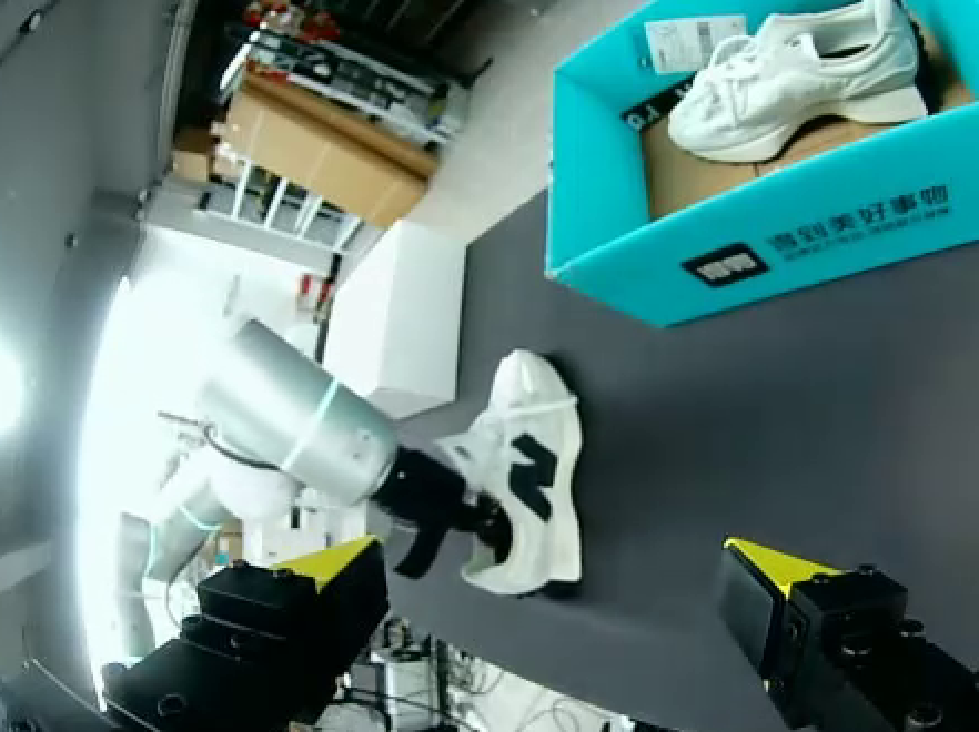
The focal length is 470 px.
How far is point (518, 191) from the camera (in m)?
2.254
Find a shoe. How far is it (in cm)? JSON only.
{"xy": [516, 455], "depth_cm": 49.6}
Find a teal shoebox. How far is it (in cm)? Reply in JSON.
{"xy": [815, 202], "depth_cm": 25.1}
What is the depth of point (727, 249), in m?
0.318
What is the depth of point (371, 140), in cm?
299.8
